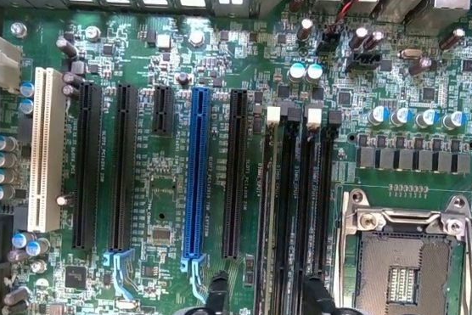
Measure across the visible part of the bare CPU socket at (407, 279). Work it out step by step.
Real span ≈ 4.8 cm
Endpoints: (358, 276), (445, 282)
Span in the image = sqrt((445 - 358)^2 + (282 - 276)^2) = 87 px
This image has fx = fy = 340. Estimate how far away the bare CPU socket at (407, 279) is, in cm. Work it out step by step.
Distance from the camera = focal length * real span / span in the image = 340 * 4.8 / 87 = 18.8 cm
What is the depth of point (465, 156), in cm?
17.4
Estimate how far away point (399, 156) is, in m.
0.18
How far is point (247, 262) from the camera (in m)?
0.18
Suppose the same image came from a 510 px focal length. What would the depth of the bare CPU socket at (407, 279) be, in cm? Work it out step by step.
Distance from the camera = focal length * real span / span in the image = 510 * 4.8 / 87 = 28.1 cm
